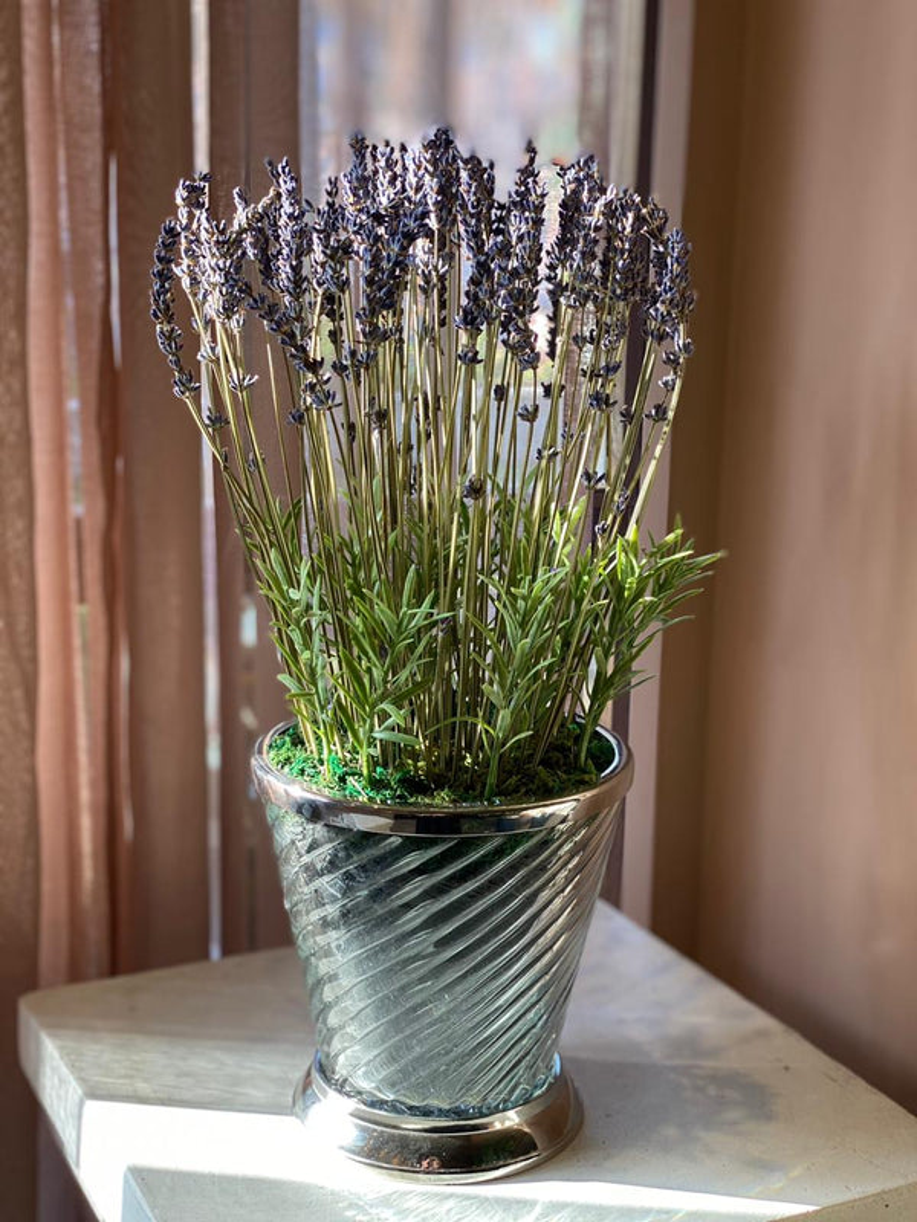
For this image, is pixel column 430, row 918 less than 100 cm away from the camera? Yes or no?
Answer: yes
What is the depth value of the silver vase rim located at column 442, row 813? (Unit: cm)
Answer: around 70.2 cm
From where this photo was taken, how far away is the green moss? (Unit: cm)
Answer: around 72.4 cm
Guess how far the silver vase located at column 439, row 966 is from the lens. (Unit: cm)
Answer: around 72.3 cm
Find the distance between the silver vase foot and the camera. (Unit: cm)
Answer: around 74.9 cm
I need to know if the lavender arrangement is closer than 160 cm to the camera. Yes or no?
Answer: yes
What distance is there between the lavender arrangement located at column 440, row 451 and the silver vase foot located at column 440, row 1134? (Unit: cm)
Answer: around 23.4 cm
